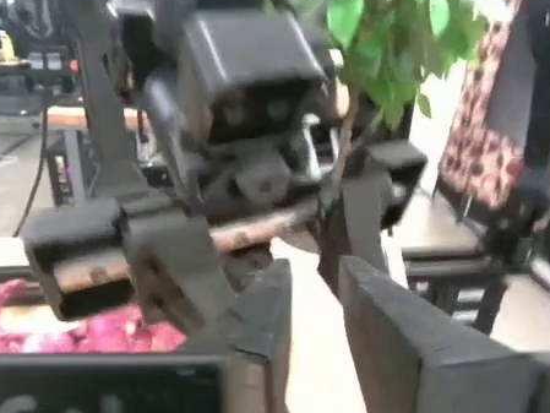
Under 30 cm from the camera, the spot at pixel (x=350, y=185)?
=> Yes
